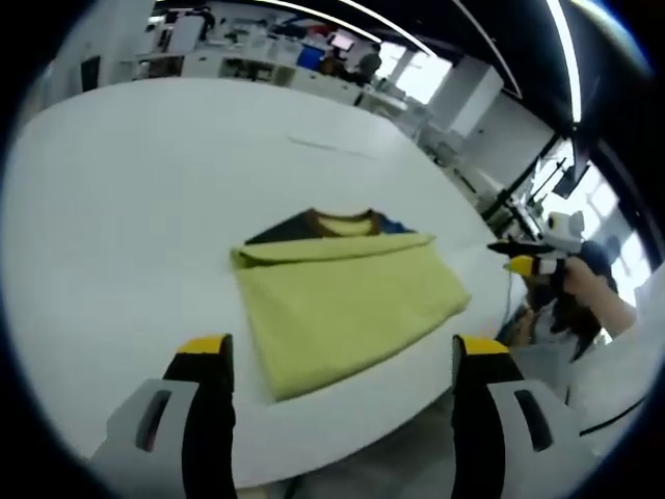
The garment at (348,307) is how far from the camera?
[A] 43cm
[B] 26cm
[C] 15cm
[D] 72cm
Answer: B
For this image, is the spot at (203,286) less than 10cm away from the camera?
[A] No
[B] Yes
Answer: A
In terms of distance from the camera, does the spot at (208,323) exceed the spot at (339,248)?
[A] No
[B] Yes
Answer: A
Length of the straight line joining the spot at (344,258) and the garment at (348,307)?
[A] 7cm
[B] 4cm
Answer: A
What depth does the camera see the spot at (344,258) at?
[A] 31cm
[B] 56cm
[C] 9cm
[D] 17cm
Answer: A
Let me check the distance from the spot at (208,323) to the spot at (339,248).
[A] 20cm
[B] 11cm
Answer: A
